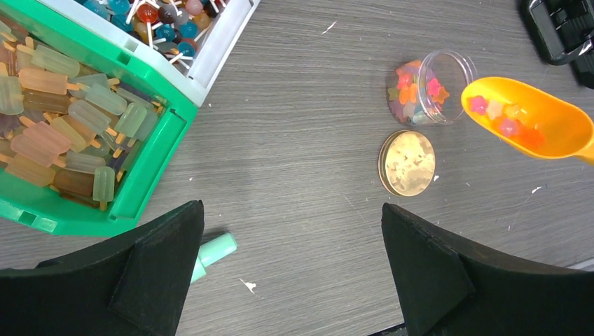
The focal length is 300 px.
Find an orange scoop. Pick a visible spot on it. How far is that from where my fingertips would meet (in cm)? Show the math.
Where the fingertips would meet: pixel (291, 206), depth ≈ 14.9 cm
Orange scoop: pixel (547, 115), depth ≈ 29.4 cm
Forward = object depth − fingertip depth = 29.4 − 14.9 = 14.5 cm
Right of the fingertips ≈ 24.9 cm
Down from the fingertips ≈ -7.1 cm
Distance = √(forward² + right² + down²) = √(14.5² + 24.9² + (-7.1)²) = 29.7 cm
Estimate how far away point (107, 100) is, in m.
0.233
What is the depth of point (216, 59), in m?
0.254
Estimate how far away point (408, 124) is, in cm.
38.1
